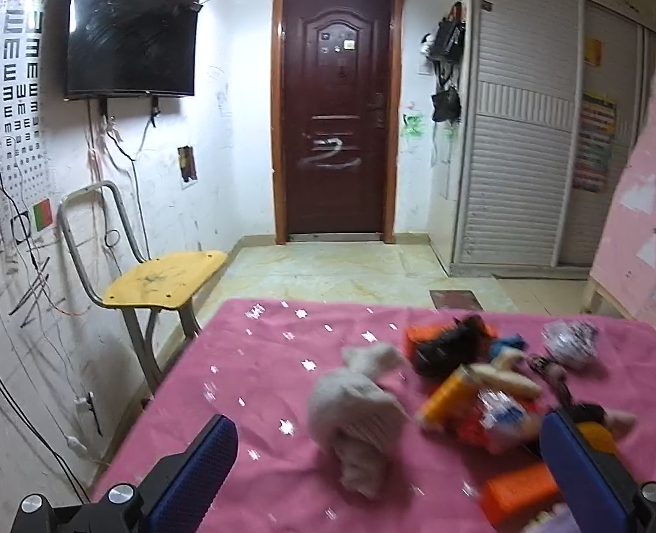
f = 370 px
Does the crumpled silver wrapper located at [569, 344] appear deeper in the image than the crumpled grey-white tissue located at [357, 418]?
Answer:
Yes.
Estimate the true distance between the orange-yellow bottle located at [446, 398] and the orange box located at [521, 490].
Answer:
The distance from the orange-yellow bottle located at [446, 398] to the orange box located at [521, 490] is 87 mm.
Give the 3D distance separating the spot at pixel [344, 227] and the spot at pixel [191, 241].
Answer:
A straight line from the spot at pixel [344, 227] to the spot at pixel [191, 241] would be 1268 mm long.
